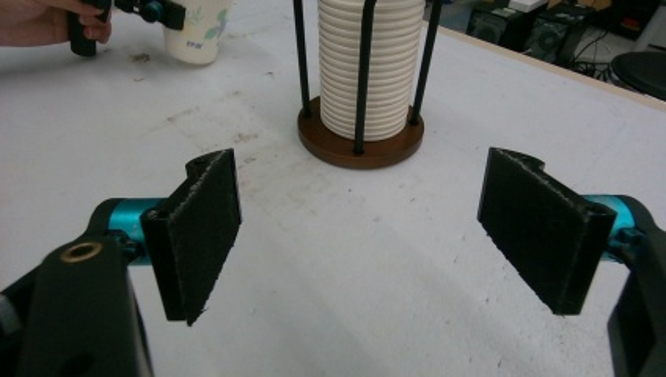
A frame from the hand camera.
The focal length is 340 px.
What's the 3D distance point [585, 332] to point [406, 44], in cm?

19.4 cm

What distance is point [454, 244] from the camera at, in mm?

213 mm

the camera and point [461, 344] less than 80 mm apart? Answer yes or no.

no

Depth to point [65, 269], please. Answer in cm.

6.2 cm

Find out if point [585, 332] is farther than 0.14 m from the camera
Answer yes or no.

yes

